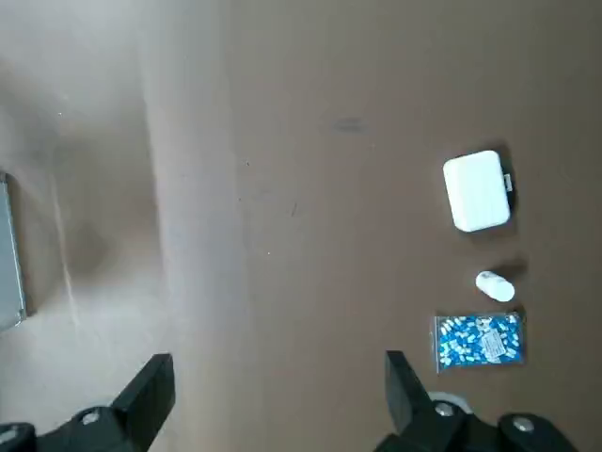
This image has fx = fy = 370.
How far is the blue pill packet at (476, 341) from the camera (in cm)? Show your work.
Actual size ≈ 13.6 cm
Endpoints: (435, 344), (522, 338)
Apparent size = √((522 - 435)² + (344 - 338)²) = 87 px
Depth = focal length · actual size / apparent size = 370 · 13.6 / 87 = 57.8 cm
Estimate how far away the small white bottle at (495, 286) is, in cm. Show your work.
Actual size ≈ 5.8 cm
Endpoints: (478, 275), (512, 297)
Apparent size = √((512 - 478)² + (297 - 275)²) = 40 px
Depth = focal length · actual size / apparent size = 370 · 5.8 / 40 = 53.6 cm
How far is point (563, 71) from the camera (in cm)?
52.4
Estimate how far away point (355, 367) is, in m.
0.588
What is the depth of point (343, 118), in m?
0.543
